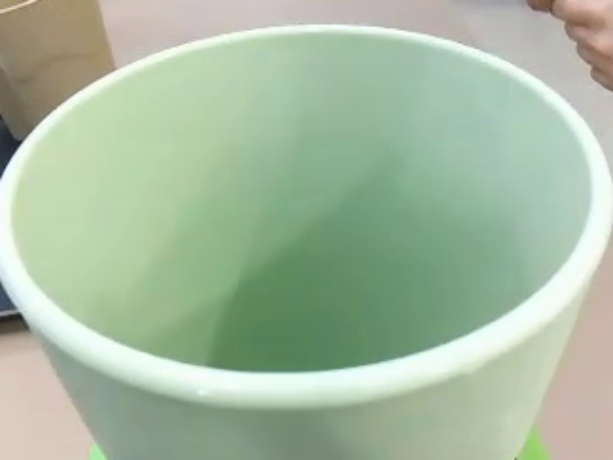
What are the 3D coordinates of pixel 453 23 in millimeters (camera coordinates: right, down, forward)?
(140, -196, 625)

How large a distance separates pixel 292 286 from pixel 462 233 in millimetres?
41

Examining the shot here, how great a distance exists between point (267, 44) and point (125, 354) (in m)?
0.072

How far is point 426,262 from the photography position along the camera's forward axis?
0.133 metres

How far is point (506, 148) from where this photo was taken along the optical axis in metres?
0.107

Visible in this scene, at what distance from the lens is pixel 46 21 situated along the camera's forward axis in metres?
0.409

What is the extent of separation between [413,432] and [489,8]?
2983 millimetres

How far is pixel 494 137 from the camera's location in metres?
0.109

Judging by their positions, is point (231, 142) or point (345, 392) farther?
point (231, 142)

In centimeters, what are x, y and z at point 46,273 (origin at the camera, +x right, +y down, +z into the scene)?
(-3.8, 0.6, 9.5)

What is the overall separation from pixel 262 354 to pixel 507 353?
97mm

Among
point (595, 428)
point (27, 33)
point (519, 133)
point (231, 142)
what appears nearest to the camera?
point (519, 133)

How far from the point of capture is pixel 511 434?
8.2 centimetres

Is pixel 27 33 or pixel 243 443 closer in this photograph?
pixel 243 443

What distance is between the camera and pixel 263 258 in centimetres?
14.1

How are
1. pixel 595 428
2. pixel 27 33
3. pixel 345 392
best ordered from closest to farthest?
pixel 345 392 < pixel 595 428 < pixel 27 33

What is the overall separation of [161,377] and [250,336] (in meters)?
0.089

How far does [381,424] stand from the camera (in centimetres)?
6.5

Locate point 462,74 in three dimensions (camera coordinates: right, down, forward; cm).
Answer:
(2.6, -2.6, 11.0)

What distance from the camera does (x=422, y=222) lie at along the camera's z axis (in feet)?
0.424

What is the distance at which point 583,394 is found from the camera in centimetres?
28.8

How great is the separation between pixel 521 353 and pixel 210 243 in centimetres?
7.9

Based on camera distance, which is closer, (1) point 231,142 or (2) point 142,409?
(2) point 142,409
